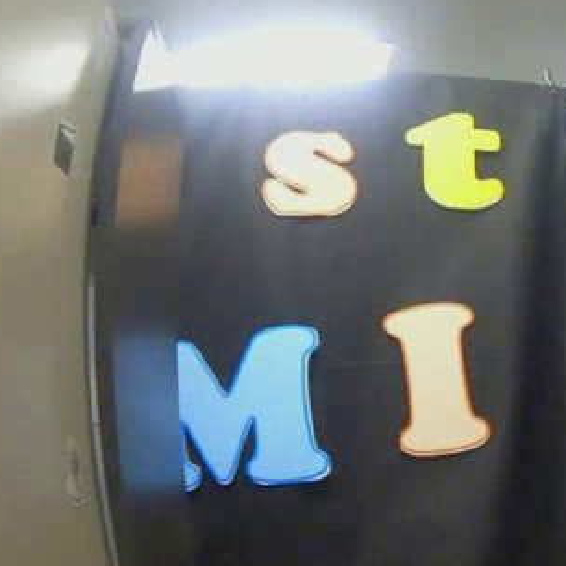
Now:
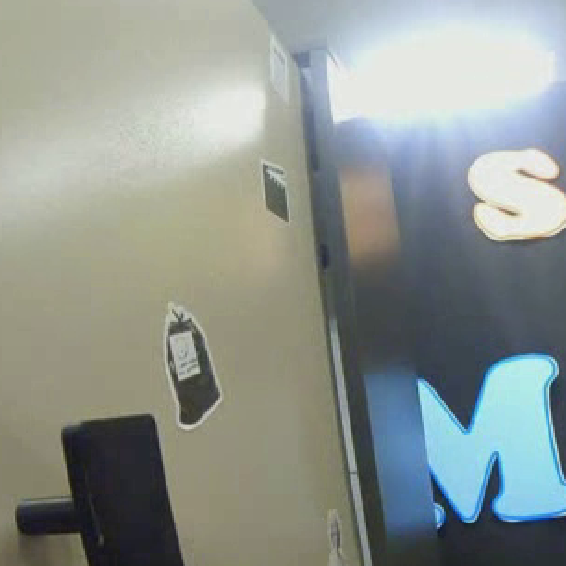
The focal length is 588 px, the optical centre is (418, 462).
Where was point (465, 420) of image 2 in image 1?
[226, 384]
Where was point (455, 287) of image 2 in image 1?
[231, 255]
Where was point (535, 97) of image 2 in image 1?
[348, 84]
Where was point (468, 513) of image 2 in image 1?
[223, 474]
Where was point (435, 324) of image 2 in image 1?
[204, 289]
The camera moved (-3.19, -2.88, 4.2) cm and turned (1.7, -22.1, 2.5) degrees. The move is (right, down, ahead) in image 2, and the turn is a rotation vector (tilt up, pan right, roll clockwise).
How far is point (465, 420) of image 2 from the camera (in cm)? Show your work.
Match in image 1: (226, 384)
Lens distortion: too large to triangulate
Depth by eye: about 98.1 cm
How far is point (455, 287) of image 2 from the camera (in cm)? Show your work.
Match in image 1: (231, 255)
Lens distortion: too large to triangulate
Depth by eye: about 102.7 cm
